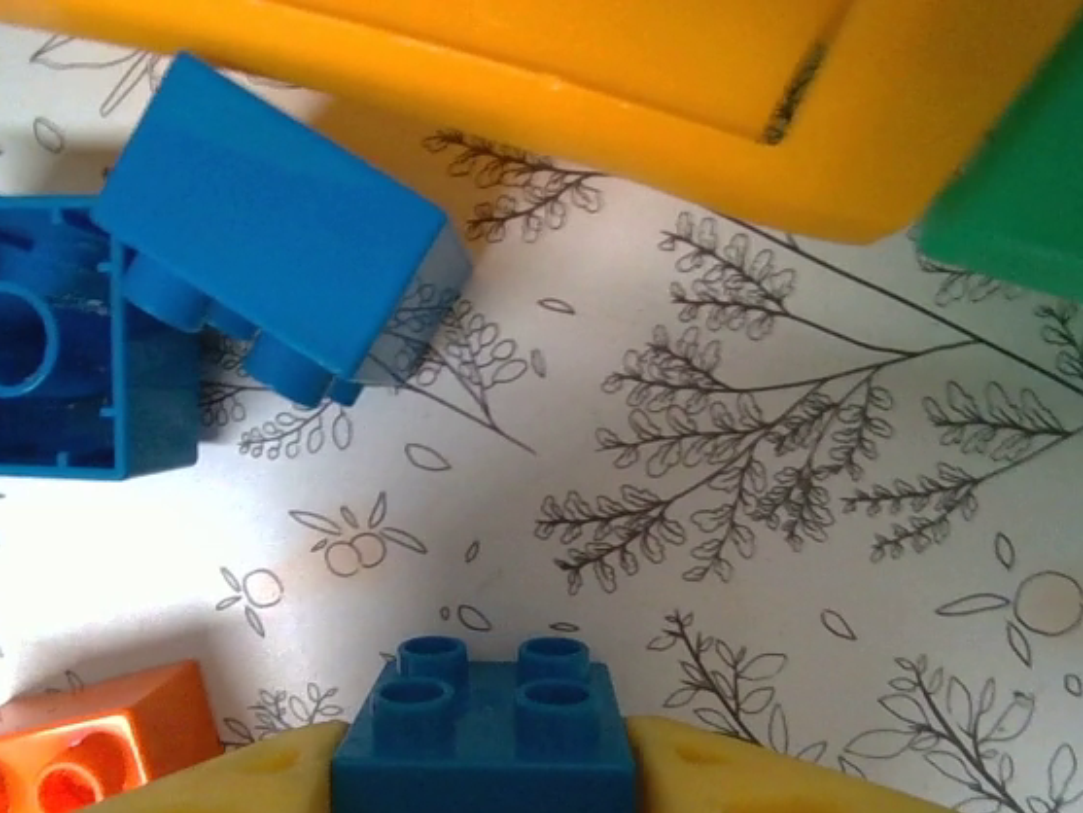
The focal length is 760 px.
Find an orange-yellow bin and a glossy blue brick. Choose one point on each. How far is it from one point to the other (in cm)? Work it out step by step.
Orange-yellow bin: at (628, 100), depth ≈ 6.8 cm
Glossy blue brick: at (487, 806), depth ≈ 7.7 cm
Offset in the image plane ≈ 6.9 cm
Depth offset = 7.7 − 6.8 = 0.9 cm
Distance = √(offset in the image plane² + depth offset²) = √(6.9² + 0.9²) = 7.0 cm
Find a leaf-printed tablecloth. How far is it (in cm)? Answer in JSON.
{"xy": [784, 489], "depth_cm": 10.3}
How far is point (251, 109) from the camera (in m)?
0.073
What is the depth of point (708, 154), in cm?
6.9
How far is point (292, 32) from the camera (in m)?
0.070
